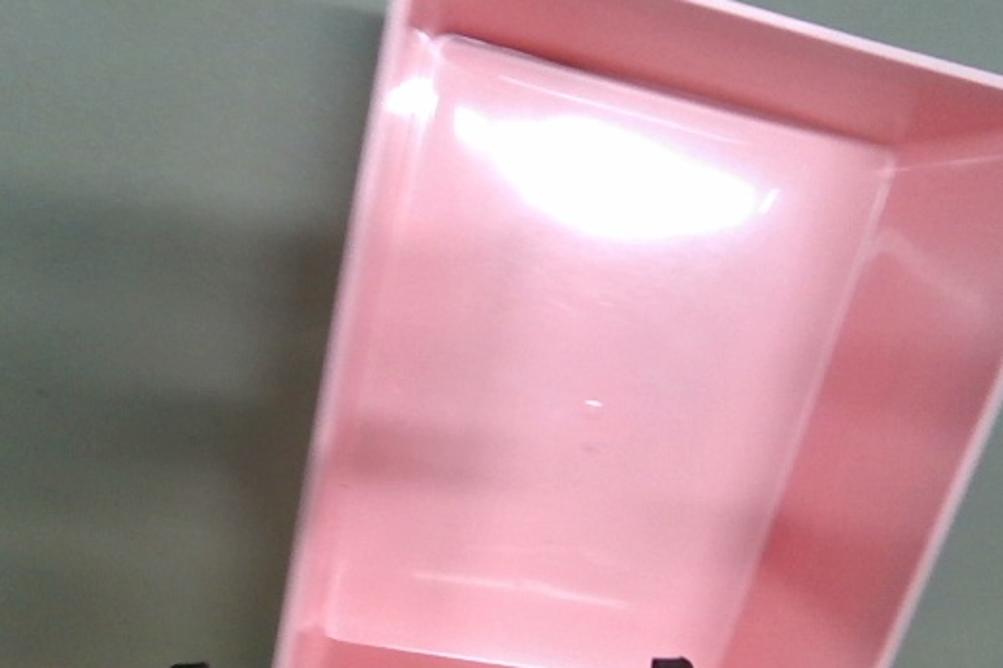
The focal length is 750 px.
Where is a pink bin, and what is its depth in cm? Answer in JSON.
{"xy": [701, 262], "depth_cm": 34.8}
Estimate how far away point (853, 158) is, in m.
0.34
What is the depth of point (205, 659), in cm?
39.0
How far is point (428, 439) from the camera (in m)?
0.36
